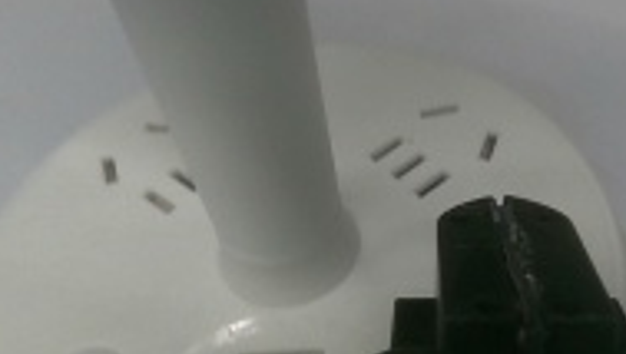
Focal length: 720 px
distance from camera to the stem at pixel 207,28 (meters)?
Close to 0.084 m.
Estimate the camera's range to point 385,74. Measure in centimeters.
Roughly 15.4 cm.
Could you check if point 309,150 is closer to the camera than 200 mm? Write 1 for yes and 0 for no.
1
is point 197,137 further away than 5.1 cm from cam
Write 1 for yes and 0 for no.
1
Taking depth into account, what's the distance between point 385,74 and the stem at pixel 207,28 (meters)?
approx 0.076 m
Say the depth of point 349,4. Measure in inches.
Close to 8.9 in.
